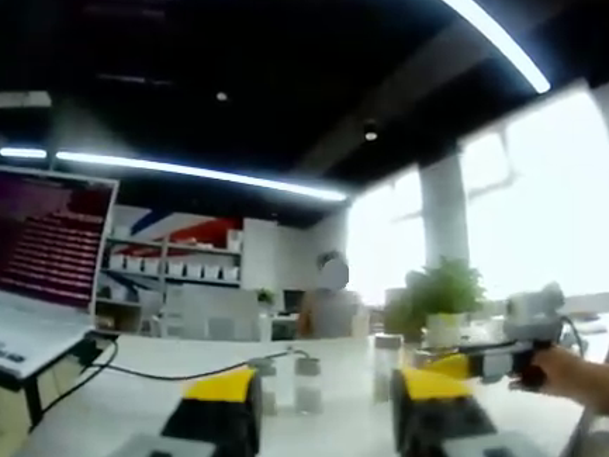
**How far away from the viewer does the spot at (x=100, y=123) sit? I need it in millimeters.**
3103 mm

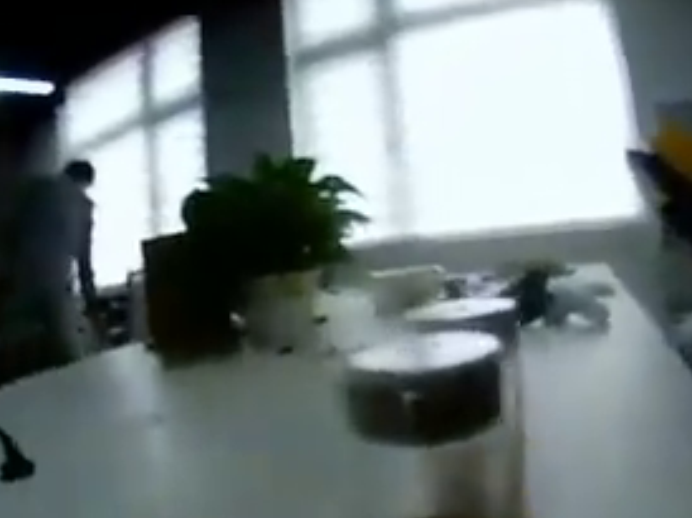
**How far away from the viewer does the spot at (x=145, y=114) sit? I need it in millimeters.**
3711 mm

